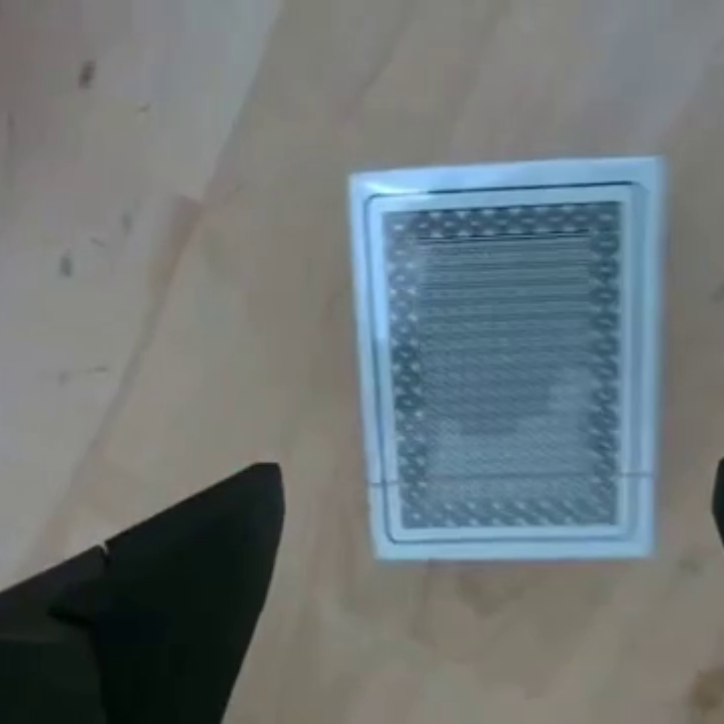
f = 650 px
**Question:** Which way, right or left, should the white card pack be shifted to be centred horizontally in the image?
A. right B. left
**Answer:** B. left

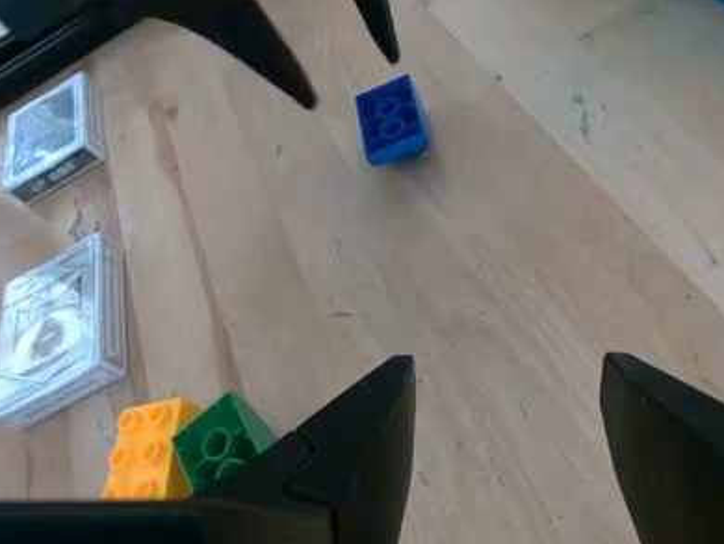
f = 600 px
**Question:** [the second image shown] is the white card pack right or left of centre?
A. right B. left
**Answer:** B. left

